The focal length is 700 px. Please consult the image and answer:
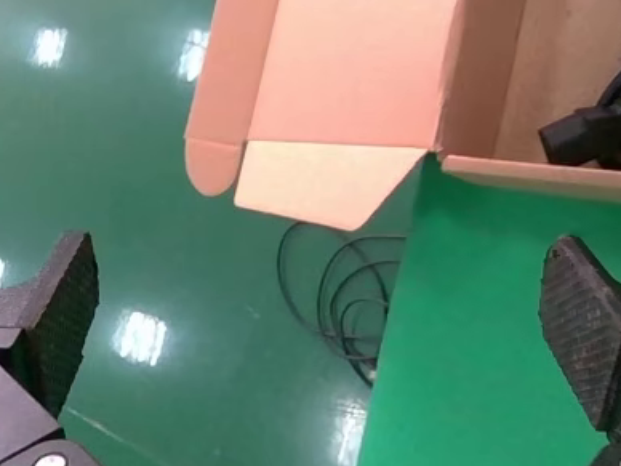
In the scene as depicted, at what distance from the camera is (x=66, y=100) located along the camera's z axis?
1.708 meters

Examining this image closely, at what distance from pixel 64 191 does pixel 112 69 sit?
31.7 cm

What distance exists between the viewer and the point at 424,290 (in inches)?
14.68

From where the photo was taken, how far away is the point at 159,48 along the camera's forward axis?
154.7cm

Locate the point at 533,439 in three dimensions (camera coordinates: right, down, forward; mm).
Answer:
(105, 98, 336)

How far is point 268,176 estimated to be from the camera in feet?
1.320

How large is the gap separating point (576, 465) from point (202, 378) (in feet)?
3.655

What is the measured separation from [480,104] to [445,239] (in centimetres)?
7.2

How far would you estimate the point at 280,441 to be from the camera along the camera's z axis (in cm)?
125.8

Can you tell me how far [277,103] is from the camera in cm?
43.0

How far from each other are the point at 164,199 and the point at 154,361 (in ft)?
1.123

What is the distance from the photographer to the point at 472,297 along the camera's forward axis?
14.11 inches

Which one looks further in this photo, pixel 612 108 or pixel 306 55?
pixel 306 55

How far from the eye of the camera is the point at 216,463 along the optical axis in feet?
4.348

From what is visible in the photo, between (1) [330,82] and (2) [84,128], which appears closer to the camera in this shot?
(1) [330,82]

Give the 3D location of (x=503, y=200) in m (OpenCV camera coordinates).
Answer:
(0.096, -0.016, 0.354)

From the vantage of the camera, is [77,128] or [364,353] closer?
[364,353]

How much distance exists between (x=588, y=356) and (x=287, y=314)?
3.776 feet

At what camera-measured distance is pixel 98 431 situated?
151.1 cm

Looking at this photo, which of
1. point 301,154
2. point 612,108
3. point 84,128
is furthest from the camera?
point 84,128

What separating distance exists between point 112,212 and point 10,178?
419 mm

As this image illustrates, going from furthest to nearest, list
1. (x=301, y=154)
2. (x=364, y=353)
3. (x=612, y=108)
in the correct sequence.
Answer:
(x=364, y=353) > (x=301, y=154) > (x=612, y=108)

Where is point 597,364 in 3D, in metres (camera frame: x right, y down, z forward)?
(0.054, 0.025, 0.134)
